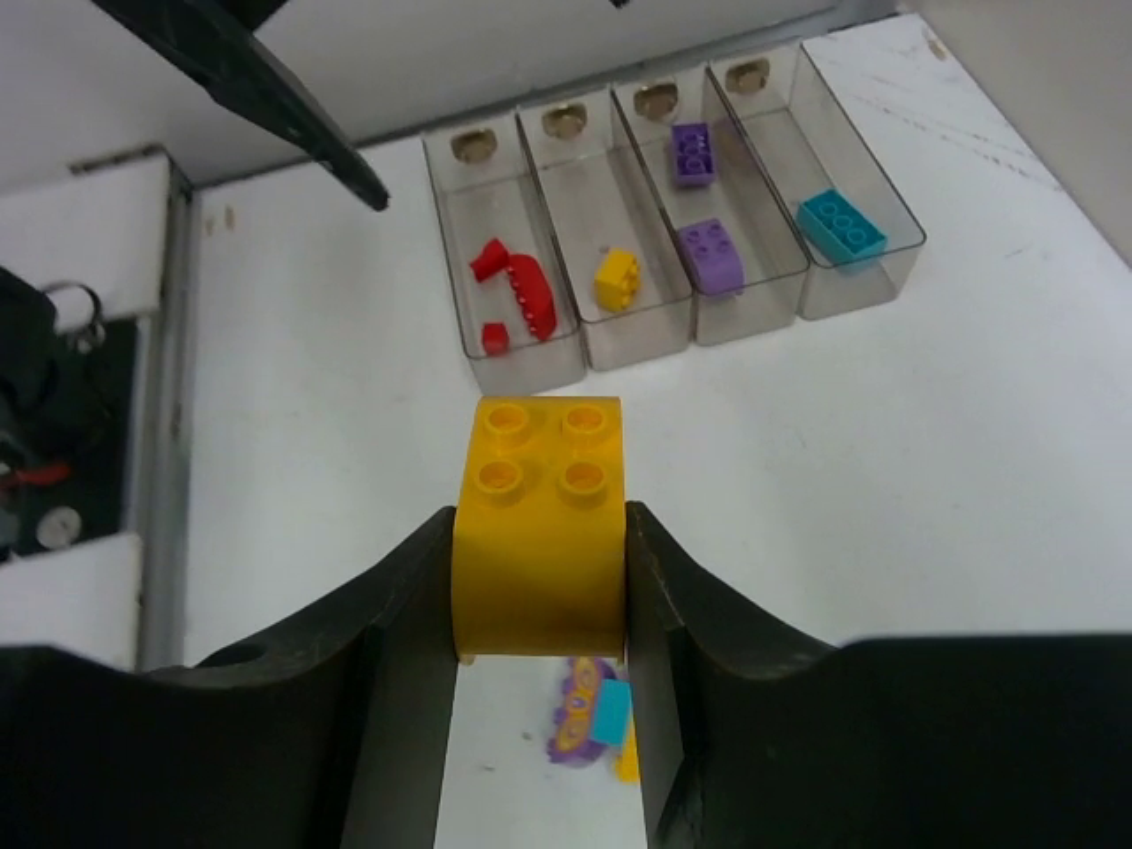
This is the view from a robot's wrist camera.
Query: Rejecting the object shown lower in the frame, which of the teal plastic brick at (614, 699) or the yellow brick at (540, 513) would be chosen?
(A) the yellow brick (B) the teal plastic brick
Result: (A)
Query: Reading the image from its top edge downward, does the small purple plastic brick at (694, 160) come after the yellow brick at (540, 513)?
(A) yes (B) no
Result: (B)
